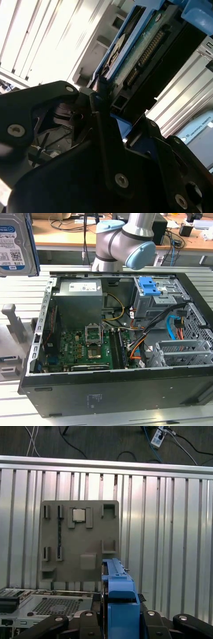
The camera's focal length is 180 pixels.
Input: What's nearer the camera in this picture, the spot at pixel (99, 134) or the disk at (144, 49)?
Output: the spot at pixel (99, 134)
Input: What's nearer the camera in this picture, the spot at pixel (31, 117) or the spot at pixel (92, 30)?
Output: the spot at pixel (31, 117)
Input: What's nearer the camera in this picture, the ribbed metal worktop at (13, 33) or the spot at pixel (108, 188)?
Output: the spot at pixel (108, 188)
Input: What's nearer the camera in this picture, the spot at pixel (55, 73) or the spot at pixel (173, 40)?
Output: the spot at pixel (173, 40)
Input: Checking: how far is the spot at pixel (44, 26) from my camera right now? Give it in centimeters. Roughly is fine.
Output: 43 cm
Input: Distance from the ribbed metal worktop at (13, 33) to the spot at pixel (55, 73)? Give it in centimeters. Roughly is fine.
Output: 14 cm
